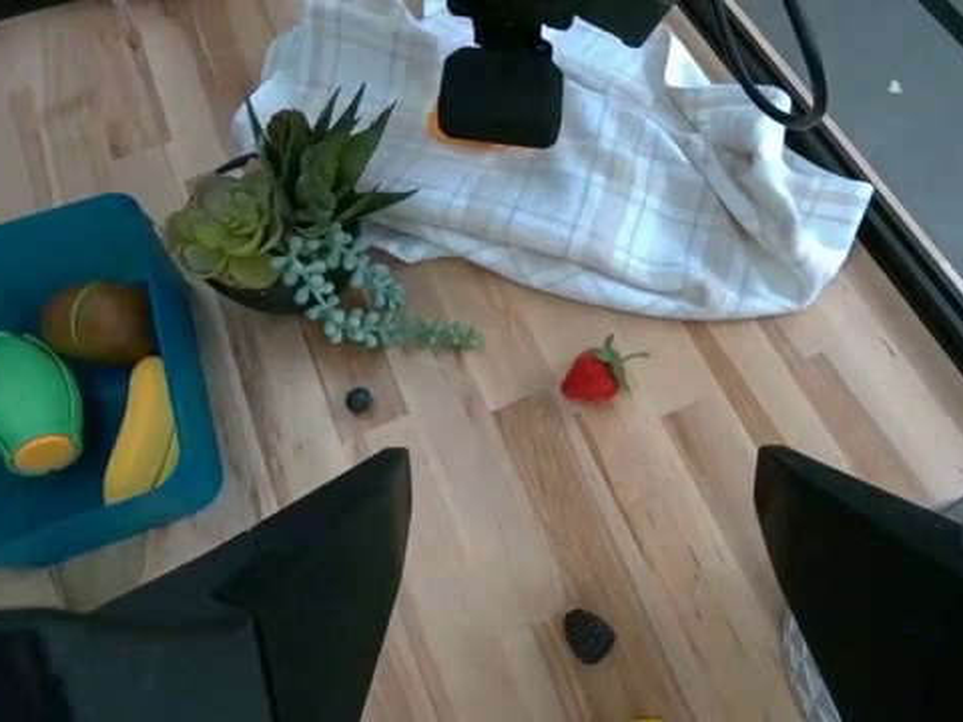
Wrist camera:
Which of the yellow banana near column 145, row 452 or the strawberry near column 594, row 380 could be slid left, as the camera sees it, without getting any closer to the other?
The yellow banana
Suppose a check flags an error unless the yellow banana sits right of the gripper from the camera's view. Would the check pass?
No
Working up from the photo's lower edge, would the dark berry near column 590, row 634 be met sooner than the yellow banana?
Yes
